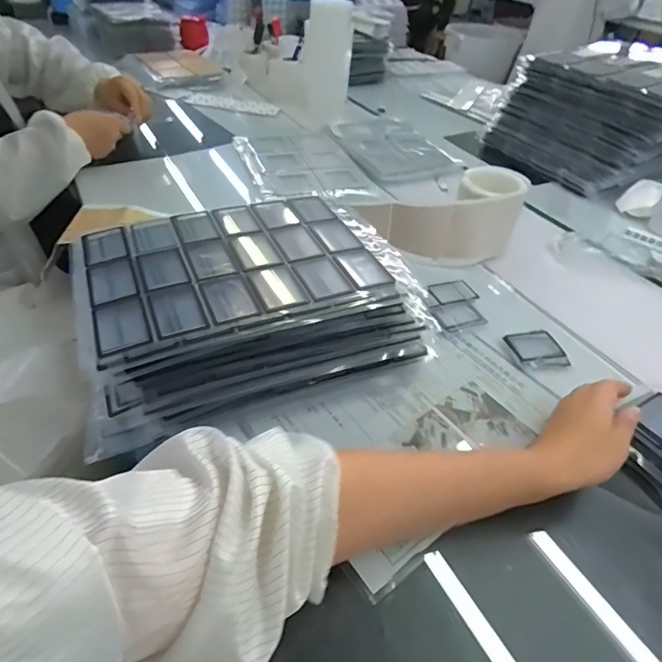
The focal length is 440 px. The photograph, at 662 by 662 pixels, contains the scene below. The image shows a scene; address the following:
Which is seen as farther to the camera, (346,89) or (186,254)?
(346,89)

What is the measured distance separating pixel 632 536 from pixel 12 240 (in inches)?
39.42

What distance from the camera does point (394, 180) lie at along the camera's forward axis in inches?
32.86

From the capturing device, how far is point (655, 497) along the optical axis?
0.42m

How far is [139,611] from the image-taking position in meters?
0.21

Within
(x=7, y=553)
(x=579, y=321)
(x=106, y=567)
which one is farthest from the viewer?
(x=579, y=321)

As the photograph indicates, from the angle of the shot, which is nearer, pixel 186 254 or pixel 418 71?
pixel 186 254

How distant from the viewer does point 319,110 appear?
1161 millimetres

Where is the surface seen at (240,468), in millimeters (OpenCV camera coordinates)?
(-57, 86, 274)

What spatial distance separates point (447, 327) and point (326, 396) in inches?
7.76

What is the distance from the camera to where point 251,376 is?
40.5cm

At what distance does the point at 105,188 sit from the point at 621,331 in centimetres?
92.0

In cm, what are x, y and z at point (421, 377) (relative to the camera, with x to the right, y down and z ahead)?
(10.0, 5.2, 50.0)

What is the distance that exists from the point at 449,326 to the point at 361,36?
971 mm

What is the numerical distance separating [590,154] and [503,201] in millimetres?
334

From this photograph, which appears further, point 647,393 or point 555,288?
point 555,288

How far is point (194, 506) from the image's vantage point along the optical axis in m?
0.25

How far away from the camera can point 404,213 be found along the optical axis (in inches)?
23.96

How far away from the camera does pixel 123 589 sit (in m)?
0.20

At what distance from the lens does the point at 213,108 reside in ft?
3.76

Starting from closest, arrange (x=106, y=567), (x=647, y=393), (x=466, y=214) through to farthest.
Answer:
1. (x=106, y=567)
2. (x=647, y=393)
3. (x=466, y=214)

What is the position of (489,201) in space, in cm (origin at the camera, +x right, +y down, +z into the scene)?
(21.7, -17.7, 61.4)

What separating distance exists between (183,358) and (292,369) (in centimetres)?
10.4
